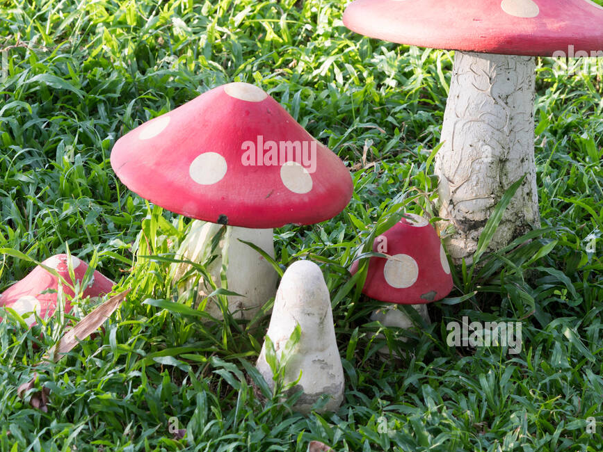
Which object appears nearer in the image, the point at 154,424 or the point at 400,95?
the point at 154,424

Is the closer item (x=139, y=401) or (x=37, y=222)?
(x=139, y=401)

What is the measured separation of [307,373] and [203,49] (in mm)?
2246

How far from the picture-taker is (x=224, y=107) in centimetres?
268

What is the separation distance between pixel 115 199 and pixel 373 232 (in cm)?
125

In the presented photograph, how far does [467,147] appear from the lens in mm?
3172

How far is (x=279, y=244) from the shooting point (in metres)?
3.48

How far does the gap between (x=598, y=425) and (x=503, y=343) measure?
1.32 feet

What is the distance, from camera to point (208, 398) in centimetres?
278

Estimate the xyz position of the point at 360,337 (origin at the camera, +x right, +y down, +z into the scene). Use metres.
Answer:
(0.19, 0.36, 2.98)

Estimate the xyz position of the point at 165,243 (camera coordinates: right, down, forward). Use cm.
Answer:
(-47, 6, 310)

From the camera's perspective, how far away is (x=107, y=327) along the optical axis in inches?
114

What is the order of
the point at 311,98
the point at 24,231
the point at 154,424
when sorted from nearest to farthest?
the point at 154,424 < the point at 24,231 < the point at 311,98

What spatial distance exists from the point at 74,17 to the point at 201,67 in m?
0.73

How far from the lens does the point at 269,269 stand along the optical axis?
2995 mm

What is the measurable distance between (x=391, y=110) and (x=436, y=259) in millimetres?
1528

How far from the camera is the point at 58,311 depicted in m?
2.88

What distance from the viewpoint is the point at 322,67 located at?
14.5 feet

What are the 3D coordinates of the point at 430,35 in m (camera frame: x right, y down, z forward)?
(0.38, -0.57, 2.69)

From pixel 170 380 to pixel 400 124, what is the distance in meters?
2.02

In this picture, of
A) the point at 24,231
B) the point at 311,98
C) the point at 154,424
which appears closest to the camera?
the point at 154,424

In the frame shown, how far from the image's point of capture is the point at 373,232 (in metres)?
3.02

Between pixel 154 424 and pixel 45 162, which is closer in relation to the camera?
pixel 154 424
